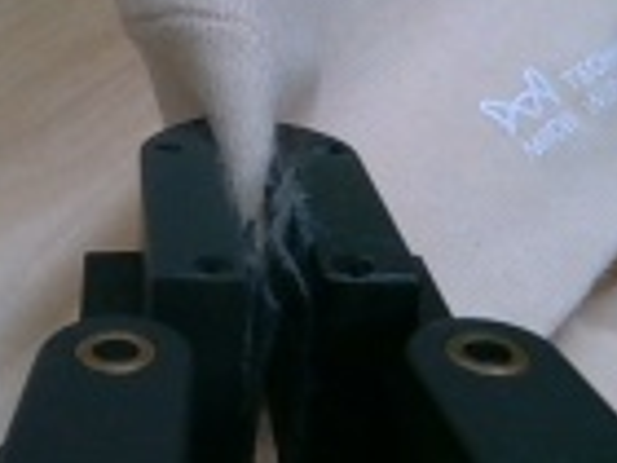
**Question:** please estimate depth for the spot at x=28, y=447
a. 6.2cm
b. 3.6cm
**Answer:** a

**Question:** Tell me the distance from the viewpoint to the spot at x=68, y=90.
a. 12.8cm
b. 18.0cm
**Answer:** b

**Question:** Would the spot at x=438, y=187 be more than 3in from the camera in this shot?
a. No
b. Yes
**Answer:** b

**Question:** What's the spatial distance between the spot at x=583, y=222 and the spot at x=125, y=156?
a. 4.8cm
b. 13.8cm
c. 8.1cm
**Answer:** c

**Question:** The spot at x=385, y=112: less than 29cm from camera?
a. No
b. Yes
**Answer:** b

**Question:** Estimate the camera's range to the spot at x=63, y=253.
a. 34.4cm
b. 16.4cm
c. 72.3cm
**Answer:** b

